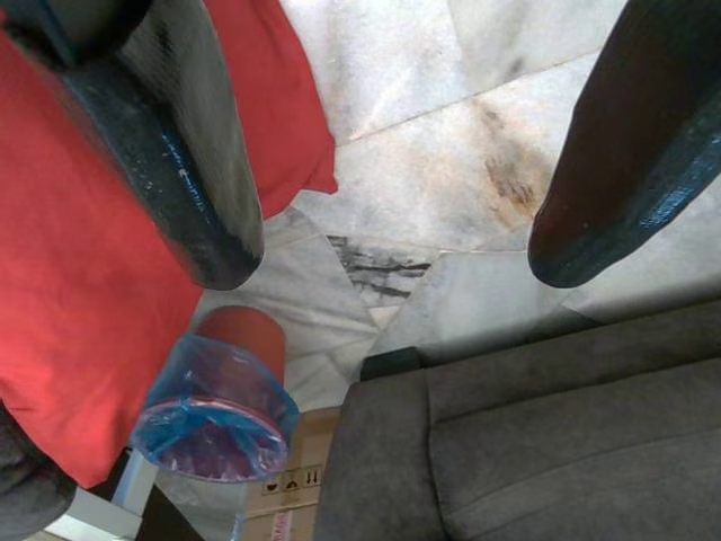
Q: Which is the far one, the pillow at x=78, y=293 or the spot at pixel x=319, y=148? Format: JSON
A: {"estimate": "spot at pixel x=319, y=148"}
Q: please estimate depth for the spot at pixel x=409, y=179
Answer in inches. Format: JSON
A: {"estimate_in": 28.8}
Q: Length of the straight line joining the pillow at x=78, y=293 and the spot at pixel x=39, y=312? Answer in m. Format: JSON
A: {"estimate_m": 0.024}
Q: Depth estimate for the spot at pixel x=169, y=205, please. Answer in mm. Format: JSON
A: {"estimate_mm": 62}
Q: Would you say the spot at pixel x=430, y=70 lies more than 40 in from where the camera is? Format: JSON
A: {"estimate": false}
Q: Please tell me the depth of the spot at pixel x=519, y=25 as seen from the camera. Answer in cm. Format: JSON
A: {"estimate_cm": 58.6}
